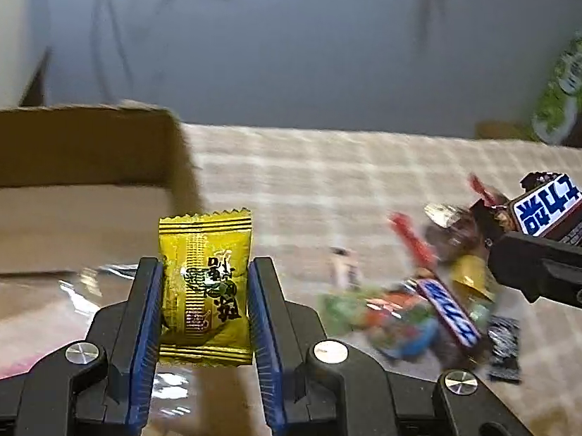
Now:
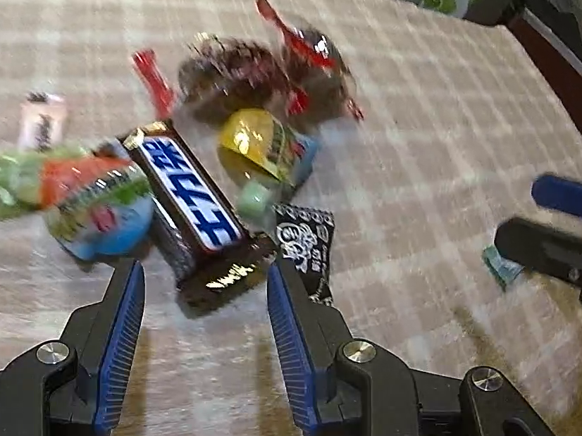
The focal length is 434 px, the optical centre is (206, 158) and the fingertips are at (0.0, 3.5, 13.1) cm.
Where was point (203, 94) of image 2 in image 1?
[445, 247]
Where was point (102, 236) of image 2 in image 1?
[408, 343]
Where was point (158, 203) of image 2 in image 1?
[437, 321]
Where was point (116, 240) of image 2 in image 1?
[414, 345]
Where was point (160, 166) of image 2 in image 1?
[434, 298]
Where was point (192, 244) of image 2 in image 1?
[458, 345]
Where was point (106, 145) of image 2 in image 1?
[399, 286]
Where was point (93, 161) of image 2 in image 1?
[394, 296]
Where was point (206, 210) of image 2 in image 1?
[462, 324]
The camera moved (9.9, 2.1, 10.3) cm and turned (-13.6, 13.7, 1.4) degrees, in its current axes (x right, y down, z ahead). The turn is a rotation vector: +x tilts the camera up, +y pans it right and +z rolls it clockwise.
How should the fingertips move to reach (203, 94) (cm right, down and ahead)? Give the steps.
Same point in image 1: (445, 247)
Lens distortion: too large to triangulate
Depth by eye ≈ 20.0 cm
Right of the camera = (x - centre x) · depth / focal length = (203 - 206) · 20.0 / 434 = -0.1 cm
Down from the camera = (y - centre y) · depth / focal length = (94 - 158) · 20.0 / 434 = -2.9 cm
Offset = (right, down, depth) - fingertips = (-0.1, -2.9, 20.0) - (0.0, 3.5, 13.1) = (-0.1, -6.4, 6.9) cm
Would closing now pinch that exact spot? no
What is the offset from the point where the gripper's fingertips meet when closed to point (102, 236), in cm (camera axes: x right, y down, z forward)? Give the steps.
Same point in image 1: (408, 343)
Lens distortion: too large to triangulate
Depth by eye ≈ 14.9 cm
Right of the camera = (x - centre x) · depth / focal length = (102 - 206) · 14.9 / 434 = -3.6 cm
Down from the camera = (y - centre y) · depth / focal length = (236 - 158) · 14.9 / 434 = 2.7 cm
Offset = (right, down, depth) - fingertips = (-3.6, 2.7, 14.9) - (0.0, 3.5, 13.1) = (-3.6, -0.8, 1.8) cm
Would closing now pinch that exact spot? no
